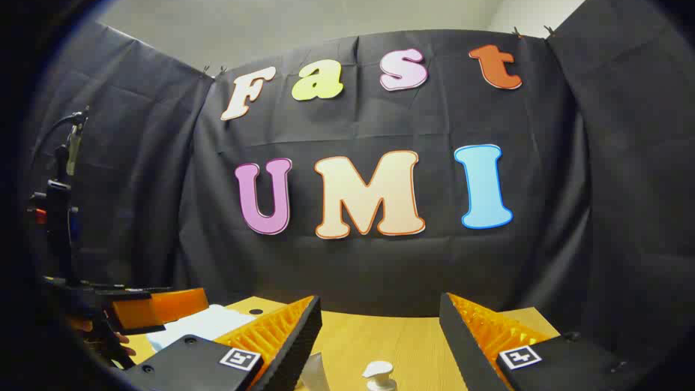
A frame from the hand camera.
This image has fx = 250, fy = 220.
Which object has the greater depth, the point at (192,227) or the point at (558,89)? Ranking the point at (192,227) and the point at (558,89) by depth, the farther comes out as the point at (192,227).
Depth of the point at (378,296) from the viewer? The scene depth at the point at (378,296) is 74.4cm.
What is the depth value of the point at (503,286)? Seen from the camera, the point at (503,286) lies at a depth of 60.6cm.
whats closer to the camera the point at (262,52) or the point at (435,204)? Out of the point at (262,52) and the point at (435,204), closest to the camera is the point at (435,204).
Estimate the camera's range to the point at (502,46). The point at (502,46) lies at roughly 73.2cm from the camera.
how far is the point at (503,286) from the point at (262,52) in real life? The distance of the point at (262,52) from the point at (503,286) is about 201.9cm.
